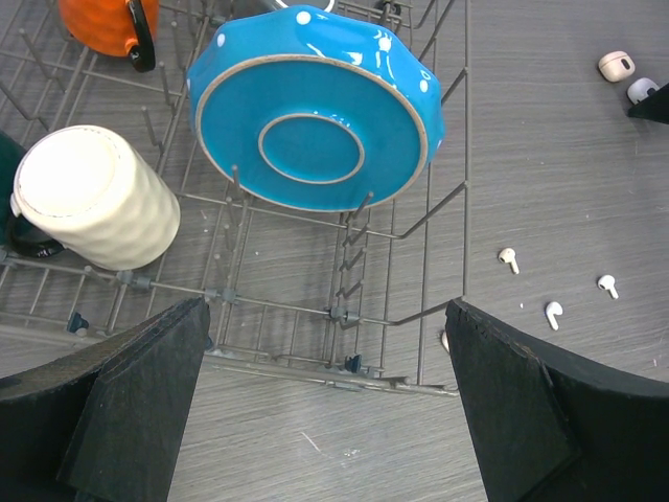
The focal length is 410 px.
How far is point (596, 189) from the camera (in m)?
0.554
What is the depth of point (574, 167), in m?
0.557
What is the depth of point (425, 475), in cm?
38.9
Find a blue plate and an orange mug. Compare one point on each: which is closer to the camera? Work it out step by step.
Blue plate: pixel (312, 99), depth ≈ 26.4 cm
Orange mug: pixel (115, 26), depth ≈ 37.4 cm
Comparison: 26.4 < 37.4
Answer: blue plate
